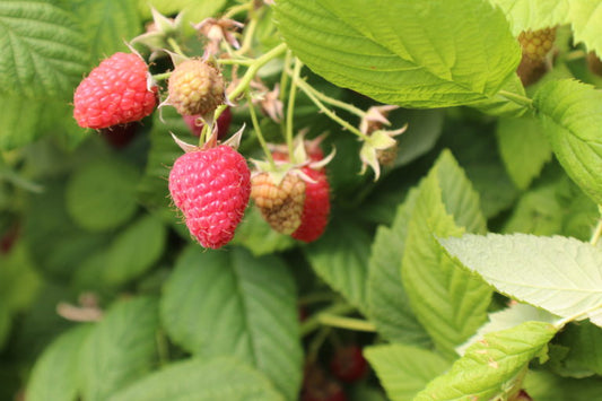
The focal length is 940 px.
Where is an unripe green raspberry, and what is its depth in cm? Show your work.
Location: (195, 88)
Edges: (168, 84), (223, 92)
Size in the image = √((223 - 168)² + (92 - 84)²) = 56 px
Actual size ≈ 1.4 cm
Distance = focal length × actual size / size in the image = 940 × 1.4 / 56 = 23.5 cm
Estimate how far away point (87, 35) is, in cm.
27.7
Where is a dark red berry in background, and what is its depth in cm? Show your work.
Location: (220, 123)
Edges: (186, 124), (230, 121)
Size in the image = √((230 - 186)² + (124 - 121)²) = 44 px
Actual size ≈ 1.3 cm
Distance = focal length × actual size / size in the image = 940 × 1.3 / 44 = 27.8 cm
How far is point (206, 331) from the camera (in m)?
0.328
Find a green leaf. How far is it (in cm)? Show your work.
Location: (433, 267)
Edges: (442, 154), (448, 355)
Size in the image = √((448 - 442)² + (355 - 154)²) = 201 px
Actual size ≈ 5.7 cm
Distance = focal length × actual size / size in the image = 940 × 5.7 / 201 = 26.7 cm
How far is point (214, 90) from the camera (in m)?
0.237
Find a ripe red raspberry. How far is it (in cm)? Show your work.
Location: (211, 192)
Edges: (209, 148), (214, 247)
Size in the image = √((214 - 209)² + (247 - 148)²) = 99 px
Actual size ≈ 2.6 cm
Distance = focal length × actual size / size in the image = 940 × 2.6 / 99 = 24.7 cm
